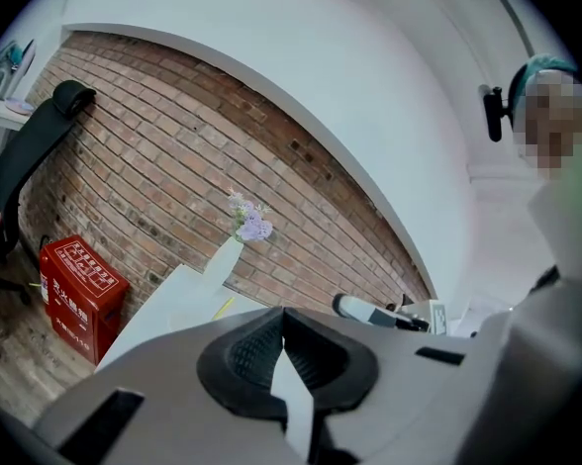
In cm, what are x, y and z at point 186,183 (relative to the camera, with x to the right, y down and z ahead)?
(-37.3, -17.8, 45.4)

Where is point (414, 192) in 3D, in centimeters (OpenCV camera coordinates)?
(63.6, -20.7, 64.3)

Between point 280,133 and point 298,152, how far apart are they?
10.7cm

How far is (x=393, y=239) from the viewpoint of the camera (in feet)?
2.79

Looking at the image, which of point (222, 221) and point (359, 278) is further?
point (359, 278)

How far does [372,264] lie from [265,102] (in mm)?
980

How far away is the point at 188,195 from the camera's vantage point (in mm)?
464

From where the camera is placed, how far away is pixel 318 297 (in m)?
0.73

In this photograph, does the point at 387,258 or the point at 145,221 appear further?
the point at 387,258

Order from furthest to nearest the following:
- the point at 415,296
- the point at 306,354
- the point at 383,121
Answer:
the point at 415,296 > the point at 383,121 > the point at 306,354

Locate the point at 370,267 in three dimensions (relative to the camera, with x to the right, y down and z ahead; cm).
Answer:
(47.2, 20.6, 82.1)

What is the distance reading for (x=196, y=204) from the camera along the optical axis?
0.48 m

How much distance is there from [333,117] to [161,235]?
29.73 inches

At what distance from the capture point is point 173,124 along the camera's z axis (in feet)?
1.29

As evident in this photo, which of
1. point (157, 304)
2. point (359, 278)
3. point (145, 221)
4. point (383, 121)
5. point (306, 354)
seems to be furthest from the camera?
point (359, 278)

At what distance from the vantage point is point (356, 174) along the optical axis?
22.82 inches

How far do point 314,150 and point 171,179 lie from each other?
0.57m

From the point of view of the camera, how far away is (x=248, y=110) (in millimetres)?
475

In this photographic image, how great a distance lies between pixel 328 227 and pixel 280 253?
0.809ft

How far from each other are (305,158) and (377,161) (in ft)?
0.97

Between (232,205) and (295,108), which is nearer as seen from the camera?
(232,205)

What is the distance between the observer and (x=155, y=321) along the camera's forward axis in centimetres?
22.1

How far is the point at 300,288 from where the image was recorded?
0.68m
